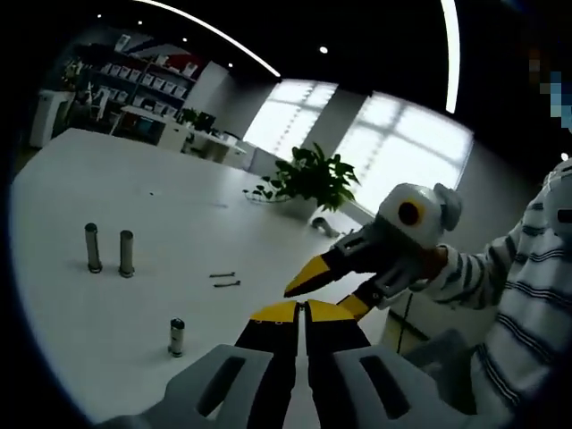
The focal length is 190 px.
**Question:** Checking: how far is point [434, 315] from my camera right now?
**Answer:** 1.65 m

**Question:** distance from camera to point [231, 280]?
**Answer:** 0.30 m

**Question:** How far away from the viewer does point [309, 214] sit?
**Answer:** 0.92 m

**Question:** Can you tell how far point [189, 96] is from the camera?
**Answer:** 3.55 m

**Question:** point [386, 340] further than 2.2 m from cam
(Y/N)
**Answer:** N

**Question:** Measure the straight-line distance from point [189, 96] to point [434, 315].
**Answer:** 6.60 m

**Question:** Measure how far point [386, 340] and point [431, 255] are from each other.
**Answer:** 1.89 m

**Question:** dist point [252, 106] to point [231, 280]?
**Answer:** 4.81 m

